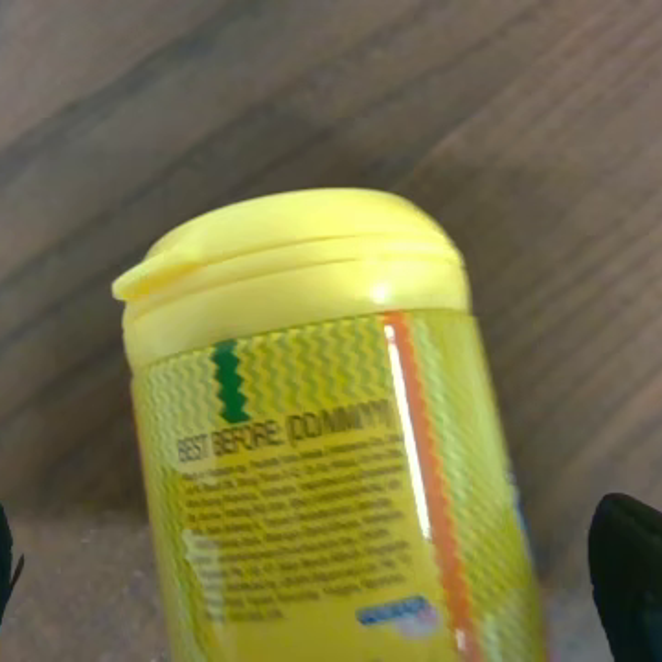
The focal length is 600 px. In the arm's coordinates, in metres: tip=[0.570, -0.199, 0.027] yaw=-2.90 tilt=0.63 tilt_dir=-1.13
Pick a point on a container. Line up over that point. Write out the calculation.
Container: at (339, 534)
Going straight down, the gripper lands at: (289, 547)
Gap right in the picture ≈ 0.010 m
Gap up in the picture ≈ 0.006 m
Picture right, in the arm's axes = (cos(yaw), sin(yaw)) = (cos(-2.90), sin(-2.90)) = (-0.971, -0.239)
Picture up, in the arm's axes = (-sin(yaw), cos(yaw)) = (0.239, -0.971)
Move = gap right × picture right + gap up × picture up = 0.010 × (-0.971, -0.239) + 0.006 × (0.239, -0.971) = (-0.008, -0.008) m
Goal = tip + move = (0.570, -0.199) + (-0.008, -0.008) = (0.562, -0.207) m
Length of the move = √((-0.008)² + (-0.008)²) = 0.011 m
Lined up already (within 0.02 m)? 0.011 < 0.02, so yes
